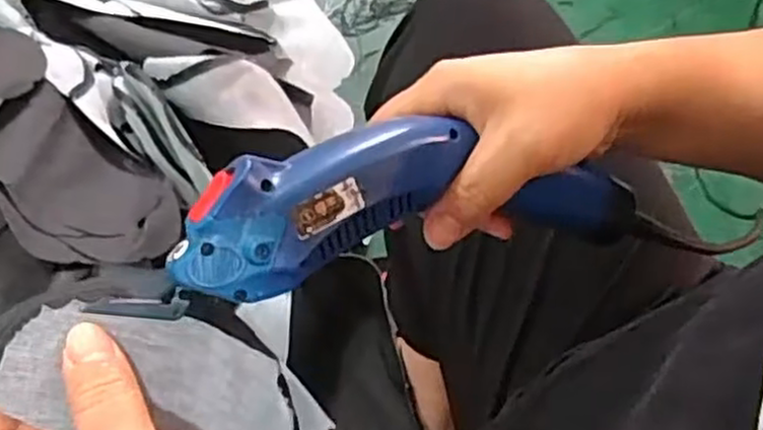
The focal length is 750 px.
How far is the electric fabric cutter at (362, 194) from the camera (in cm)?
32.2
